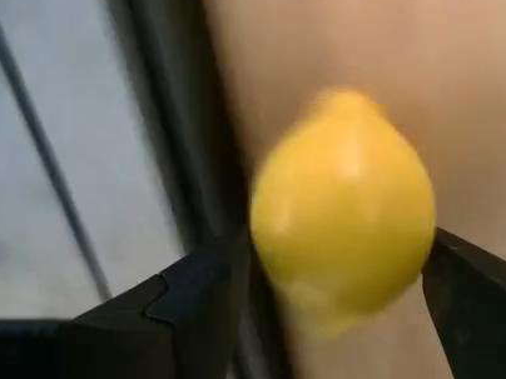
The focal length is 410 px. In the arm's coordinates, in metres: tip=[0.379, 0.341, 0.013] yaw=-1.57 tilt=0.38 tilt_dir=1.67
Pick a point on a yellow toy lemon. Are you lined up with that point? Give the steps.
Yellow toy lemon: at (343, 214)
Spot straight below the gripper: (337, 242)
Offset right in the image ≈ 0.008 m
Offset up in the image ≈ 0.022 m
Image right, in the arm's axes = (cos(yaw), sin(yaw)) = (cos(-1.57), sin(-1.57)) = (0.001, -1.000)
Image up, in the arm's axes = (-sin(yaw), cos(yaw)) = (1.000, 0.001)
Move = offset right × image right + offset up × image up = 0.008 × (0.001, -1.000) + 0.022 × (1.000, 0.001) = (0.022, -0.008) m
Target = tip + move = (0.379, 0.341) + (0.022, -0.008) = (0.401, 0.333) m
Length of the move = √(0.022² + (-0.008)²) = 0.023 m
Lined up (within 0.02 m)? 0.023 ≥ 0.02, so no
